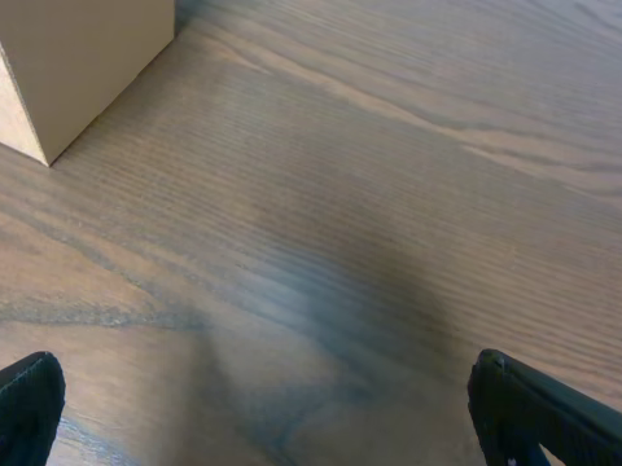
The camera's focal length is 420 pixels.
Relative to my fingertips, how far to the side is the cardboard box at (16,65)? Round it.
Left by 0.10 m
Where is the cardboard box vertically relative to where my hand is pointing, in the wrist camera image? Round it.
Up by 0.06 m
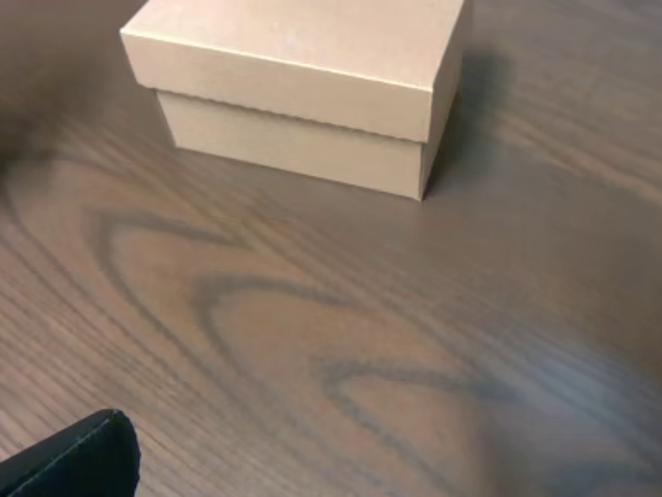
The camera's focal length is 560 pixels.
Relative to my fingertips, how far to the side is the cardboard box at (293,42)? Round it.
Left by 0.07 m
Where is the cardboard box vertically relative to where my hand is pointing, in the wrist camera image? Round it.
Up by 0.04 m
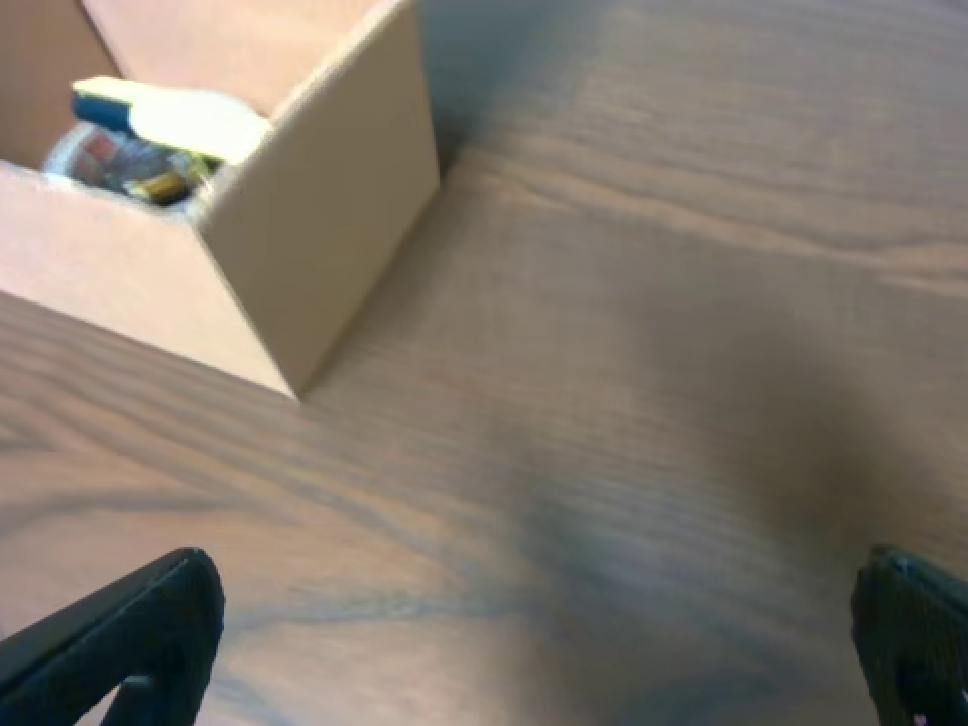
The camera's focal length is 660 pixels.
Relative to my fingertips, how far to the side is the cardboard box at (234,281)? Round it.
Left by 0.09 m
